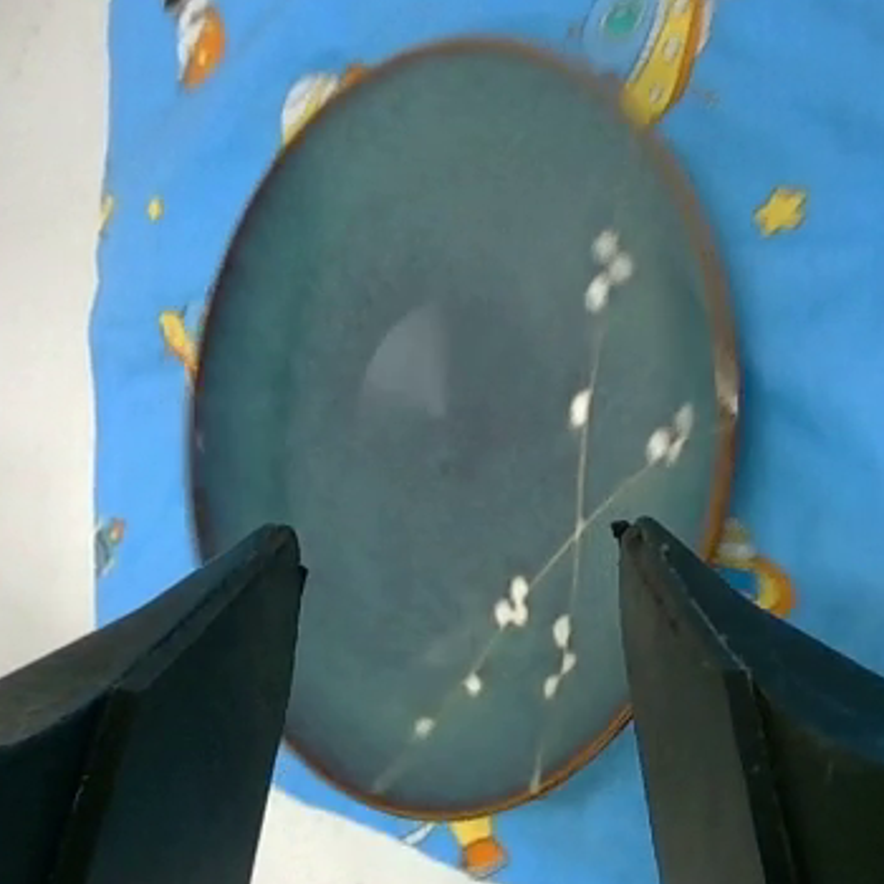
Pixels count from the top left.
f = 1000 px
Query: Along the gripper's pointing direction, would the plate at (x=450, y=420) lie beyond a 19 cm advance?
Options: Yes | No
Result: No
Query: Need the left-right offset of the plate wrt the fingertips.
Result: left 0.7 cm
